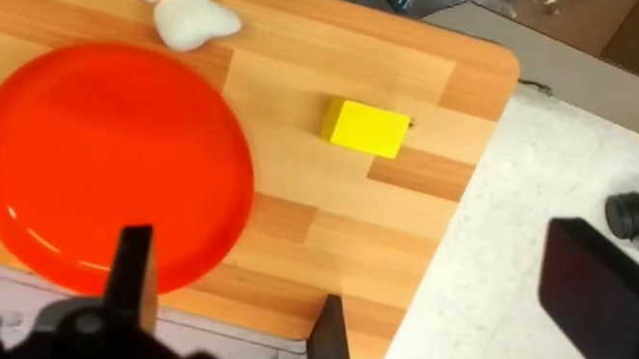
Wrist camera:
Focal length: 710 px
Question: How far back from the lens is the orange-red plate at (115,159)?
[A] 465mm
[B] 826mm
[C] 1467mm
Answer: [A] 465mm

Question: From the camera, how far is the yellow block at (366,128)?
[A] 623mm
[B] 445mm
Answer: [B] 445mm

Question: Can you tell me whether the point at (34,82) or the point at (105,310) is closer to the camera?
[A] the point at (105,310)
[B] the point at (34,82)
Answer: [A] the point at (105,310)

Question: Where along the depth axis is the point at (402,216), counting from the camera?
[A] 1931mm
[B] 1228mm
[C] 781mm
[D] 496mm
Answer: [D] 496mm

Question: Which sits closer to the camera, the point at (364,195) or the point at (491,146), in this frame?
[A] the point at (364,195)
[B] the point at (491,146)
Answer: [A] the point at (364,195)

